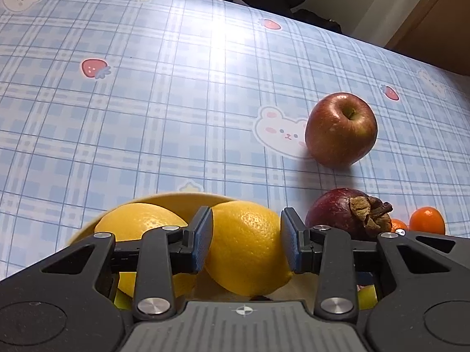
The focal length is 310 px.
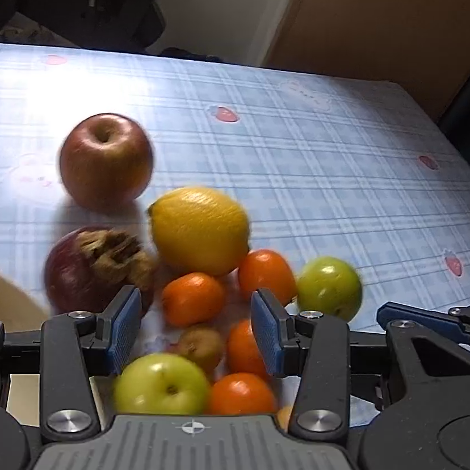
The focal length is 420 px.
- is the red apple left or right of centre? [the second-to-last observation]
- right
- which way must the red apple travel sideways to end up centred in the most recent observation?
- right
